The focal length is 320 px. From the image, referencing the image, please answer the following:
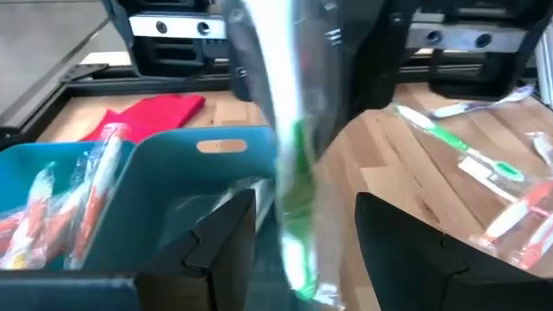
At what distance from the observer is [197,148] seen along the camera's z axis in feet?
1.012

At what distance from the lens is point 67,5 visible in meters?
4.016

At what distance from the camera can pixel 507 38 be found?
0.134 metres

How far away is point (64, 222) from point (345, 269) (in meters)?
0.231

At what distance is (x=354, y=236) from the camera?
0.301 m

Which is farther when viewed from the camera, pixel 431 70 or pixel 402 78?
pixel 402 78

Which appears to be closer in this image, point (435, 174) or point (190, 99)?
point (435, 174)

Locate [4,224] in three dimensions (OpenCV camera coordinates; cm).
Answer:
(-20.1, 5.1, 23.8)

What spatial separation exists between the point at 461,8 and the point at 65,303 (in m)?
0.169

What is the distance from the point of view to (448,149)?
397 mm

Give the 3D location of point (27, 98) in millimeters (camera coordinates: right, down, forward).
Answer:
(-1755, -401, 2265)

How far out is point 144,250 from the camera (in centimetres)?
26.9

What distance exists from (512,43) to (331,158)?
261mm

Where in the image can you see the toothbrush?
(295, 173)

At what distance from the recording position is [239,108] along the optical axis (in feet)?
1.586

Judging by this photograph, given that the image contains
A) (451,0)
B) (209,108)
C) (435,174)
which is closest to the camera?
(451,0)

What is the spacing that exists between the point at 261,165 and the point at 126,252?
14.0 centimetres

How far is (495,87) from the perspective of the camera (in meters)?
0.151
